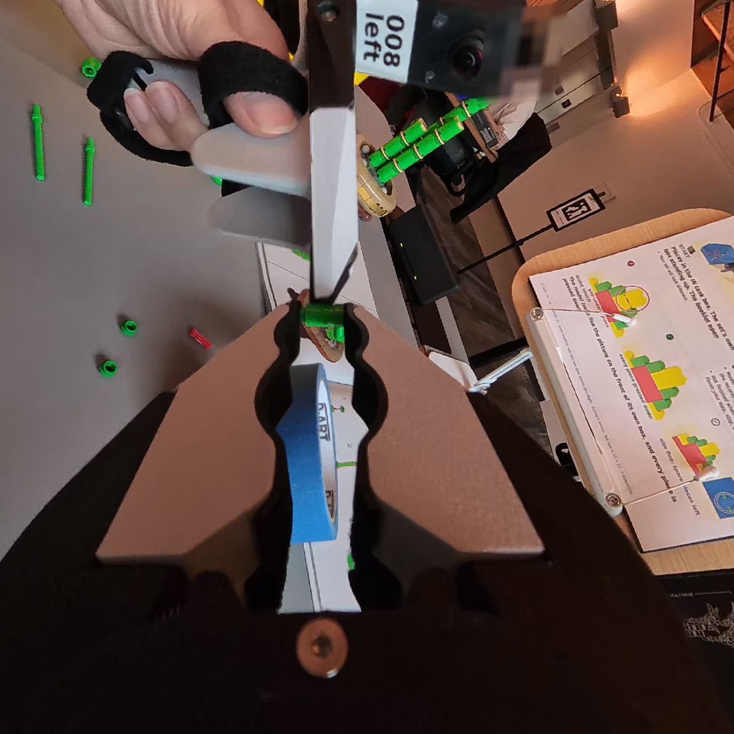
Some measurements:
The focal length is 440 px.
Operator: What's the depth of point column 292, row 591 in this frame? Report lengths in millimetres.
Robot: 259
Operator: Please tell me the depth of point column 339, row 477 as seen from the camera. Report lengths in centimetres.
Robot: 33.0
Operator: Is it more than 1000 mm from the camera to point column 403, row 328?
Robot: No
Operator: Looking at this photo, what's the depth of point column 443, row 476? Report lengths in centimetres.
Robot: 7.8
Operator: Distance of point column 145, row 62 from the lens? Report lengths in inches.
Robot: 6.7
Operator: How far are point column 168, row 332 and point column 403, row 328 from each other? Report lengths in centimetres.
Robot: 33.1
